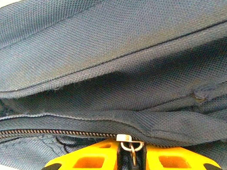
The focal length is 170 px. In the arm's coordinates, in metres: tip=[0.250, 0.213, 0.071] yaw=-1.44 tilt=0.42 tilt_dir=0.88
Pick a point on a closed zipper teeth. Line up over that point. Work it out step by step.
Closed zipper teeth: pixel (48, 131)
Going straight down, the gripper lands at: (132, 144)
Error right in the image ~ -0.040 m
Error up in the image ~ 0.010 m
Image right, in the arm's axes = (cos(yaw), sin(yaw)) = (cos(-1.44), sin(-1.44)) = (0.130, -0.991)
Image up, in the arm's axes = (-sin(yaw), cos(yaw)) = (0.991, 0.130)
Move = error right * image right + error up * image up = -0.040 * (0.130, -0.991) + 0.010 * (0.991, 0.130) = (0.005, 0.041) m
Goal = tip + move = (0.250, 0.213) + (0.005, 0.041) = (0.255, 0.254) m
Distance to move = sqrt(0.005**2 + 0.041**2) = 0.041 m
Lined up before moving (within 0.02 m)? 0.041 >= 0.02, so no
